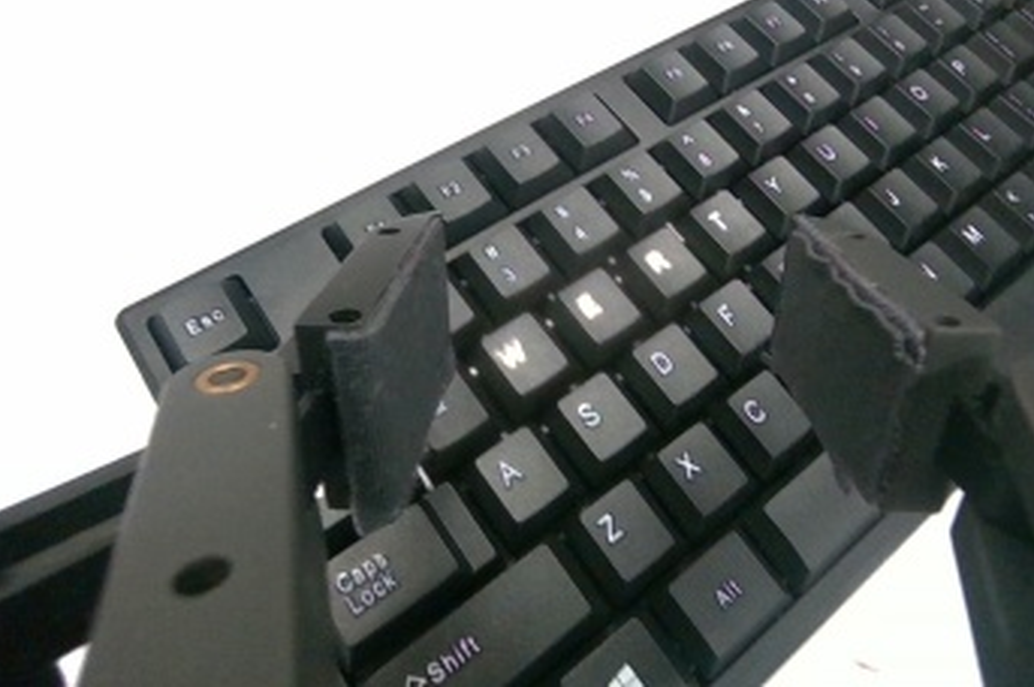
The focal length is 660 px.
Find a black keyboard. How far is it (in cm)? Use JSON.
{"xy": [948, 106], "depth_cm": 17.2}
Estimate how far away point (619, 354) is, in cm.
13.5
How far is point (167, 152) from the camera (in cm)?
16.2
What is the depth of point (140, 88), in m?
0.170
